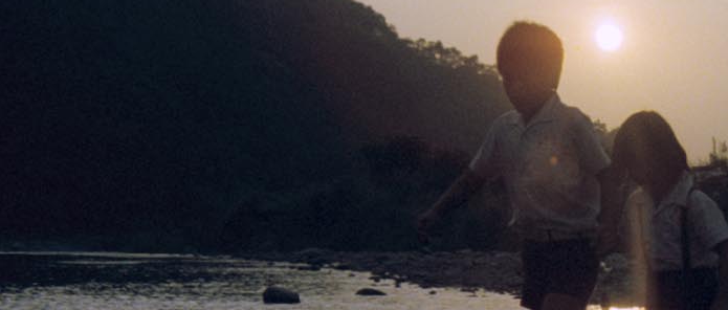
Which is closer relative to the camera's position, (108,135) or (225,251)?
(225,251)

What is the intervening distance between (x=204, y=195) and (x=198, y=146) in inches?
171

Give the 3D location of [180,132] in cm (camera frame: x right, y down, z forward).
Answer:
(-943, -113, 7280)

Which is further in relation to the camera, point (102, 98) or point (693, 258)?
point (102, 98)

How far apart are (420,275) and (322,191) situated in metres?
28.6

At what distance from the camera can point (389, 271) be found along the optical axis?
28.1m

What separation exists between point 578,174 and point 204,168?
66.5 m

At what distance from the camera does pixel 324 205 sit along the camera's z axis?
176ft

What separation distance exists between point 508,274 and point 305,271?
6.22m

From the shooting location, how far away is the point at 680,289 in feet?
18.1

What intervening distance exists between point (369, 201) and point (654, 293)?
47360 mm

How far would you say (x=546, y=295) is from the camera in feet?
18.8

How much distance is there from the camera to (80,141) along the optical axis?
67733mm

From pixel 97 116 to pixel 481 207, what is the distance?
31.0 meters

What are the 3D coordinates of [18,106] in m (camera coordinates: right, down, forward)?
(-16.32, -2.25, 67.74)

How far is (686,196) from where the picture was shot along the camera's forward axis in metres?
5.51

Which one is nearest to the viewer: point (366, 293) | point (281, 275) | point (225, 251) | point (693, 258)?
point (693, 258)

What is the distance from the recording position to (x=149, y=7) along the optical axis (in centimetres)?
8145

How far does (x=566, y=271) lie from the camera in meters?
5.66

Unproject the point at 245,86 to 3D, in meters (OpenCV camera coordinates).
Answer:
(-6.66, -3.88, 79.55)

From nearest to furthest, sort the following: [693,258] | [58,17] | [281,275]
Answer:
[693,258]
[281,275]
[58,17]

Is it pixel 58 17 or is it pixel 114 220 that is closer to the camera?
pixel 114 220

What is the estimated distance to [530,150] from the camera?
571 cm
